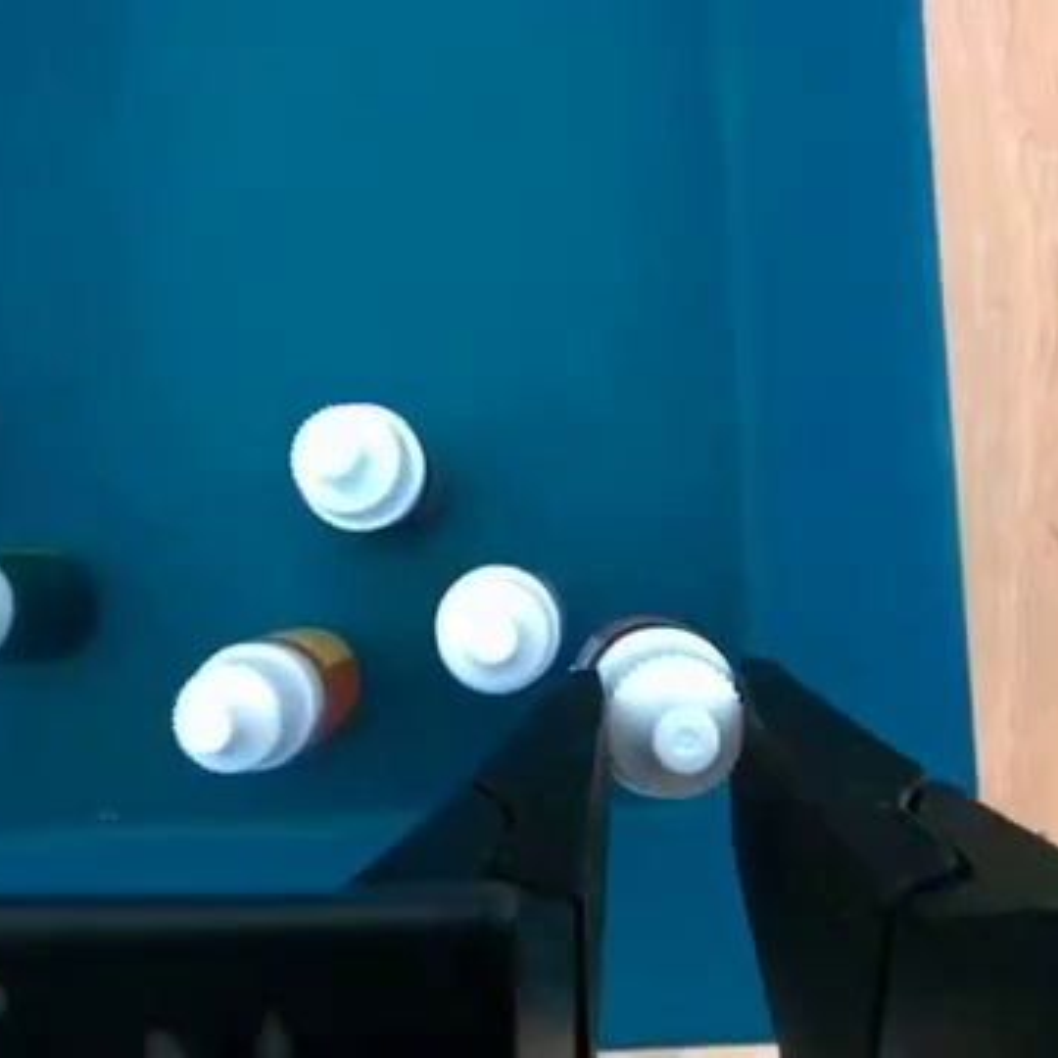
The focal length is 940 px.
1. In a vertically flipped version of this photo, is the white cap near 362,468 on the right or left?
Left.
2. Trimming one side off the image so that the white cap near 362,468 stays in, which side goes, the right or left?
Right.
